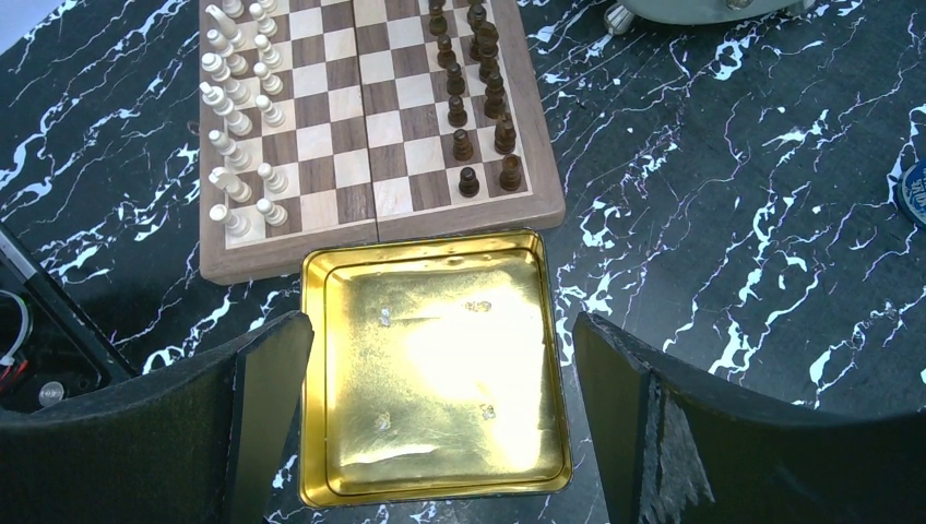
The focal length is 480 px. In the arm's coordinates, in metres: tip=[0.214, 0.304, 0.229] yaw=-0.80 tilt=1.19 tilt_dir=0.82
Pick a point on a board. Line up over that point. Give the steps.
Board: at (358, 146)
Spot straight below the gripper: (481, 379)
Offset right in the image ~ -0.094 m
Offset up in the image ~ 0.182 m
Image right, in the arm's axes = (cos(yaw), sin(yaw)) = (cos(-0.80), sin(-0.80)) = (0.697, -0.717)
Image up, in the arm's axes = (-sin(yaw), cos(yaw)) = (0.717, 0.697)
Move = offset right * image right + offset up * image up = -0.094 * (0.697, -0.717) + 0.182 * (0.717, 0.697) = (0.065, 0.194) m
Target = tip + move = (0.214, 0.304) + (0.065, 0.194) = (0.279, 0.498) m
Length of the move = sqrt(0.065**2 + 0.194**2) = 0.205 m
Lined up to begin with (within 0.02 m)? 0.205 >= 0.02, so no
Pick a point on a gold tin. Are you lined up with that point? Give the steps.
Gold tin: at (435, 409)
Spot straight below the gripper: (481, 379)
Offset right in the image ~ -0.034 m
Offset up in the image ~ -0.021 m
Image right, in the arm's axes = (cos(yaw), sin(yaw)) = (cos(-0.80), sin(-0.80)) = (0.697, -0.717)
Image up, in the arm's axes = (-sin(yaw), cos(yaw)) = (0.717, 0.697)
Move = offset right * image right + offset up * image up = -0.034 * (0.697, -0.717) + (-0.021) * (0.717, 0.697) = (-0.039, 0.010) m
Target = tip + move = (0.214, 0.304) + (-0.039, 0.010) = (0.175, 0.314) m
Length of the move = sqrt((-0.039)**2 + 0.010**2) = 0.040 m
Lined up (within 0.02 m)? 0.040 >= 0.02, so no
